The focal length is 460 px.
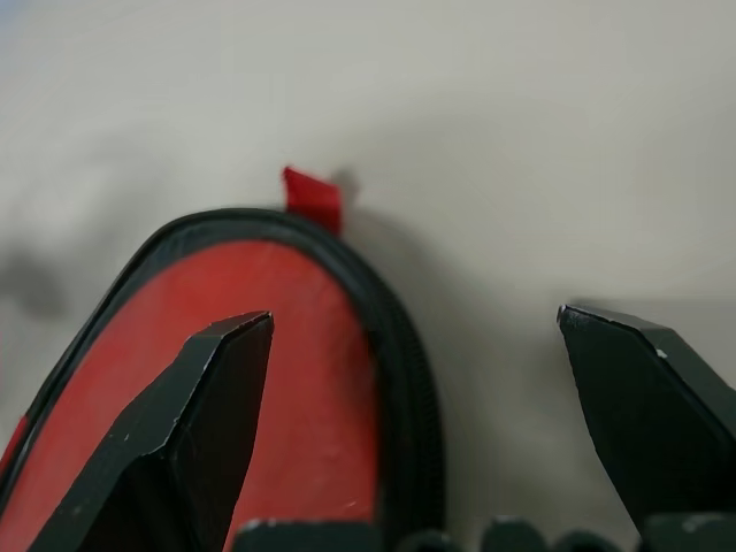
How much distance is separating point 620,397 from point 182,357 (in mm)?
75

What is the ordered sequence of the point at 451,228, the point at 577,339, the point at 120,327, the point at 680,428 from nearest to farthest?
1. the point at 680,428
2. the point at 577,339
3. the point at 451,228
4. the point at 120,327

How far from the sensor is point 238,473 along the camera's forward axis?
8.0cm

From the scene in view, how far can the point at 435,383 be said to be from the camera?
4.60 inches

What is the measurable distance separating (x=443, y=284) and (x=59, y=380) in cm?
18.1

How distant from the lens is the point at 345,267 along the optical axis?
0.122 meters

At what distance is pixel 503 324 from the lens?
0.113 meters

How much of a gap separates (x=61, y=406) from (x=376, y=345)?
161mm

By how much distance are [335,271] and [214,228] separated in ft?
0.204

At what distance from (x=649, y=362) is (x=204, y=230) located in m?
0.144

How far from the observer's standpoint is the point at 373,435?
10.3 cm

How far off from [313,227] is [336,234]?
2.1cm

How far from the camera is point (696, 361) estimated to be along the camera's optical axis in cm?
6.9

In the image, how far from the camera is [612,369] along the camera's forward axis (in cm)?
8.2

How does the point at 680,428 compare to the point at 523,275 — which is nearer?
the point at 680,428

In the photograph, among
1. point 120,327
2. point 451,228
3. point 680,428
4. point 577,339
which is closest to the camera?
point 680,428

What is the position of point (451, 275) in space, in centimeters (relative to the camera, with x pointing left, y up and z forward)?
(-2.5, 0.0, 12.7)

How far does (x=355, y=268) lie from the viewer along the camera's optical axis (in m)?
0.122

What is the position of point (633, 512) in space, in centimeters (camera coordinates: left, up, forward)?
(-4.7, -4.1, 7.7)

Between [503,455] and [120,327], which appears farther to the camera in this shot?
[120,327]

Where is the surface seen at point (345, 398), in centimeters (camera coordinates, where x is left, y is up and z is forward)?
(0.4, -3.0, 11.0)

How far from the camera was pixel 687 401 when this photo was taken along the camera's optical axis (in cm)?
6.5
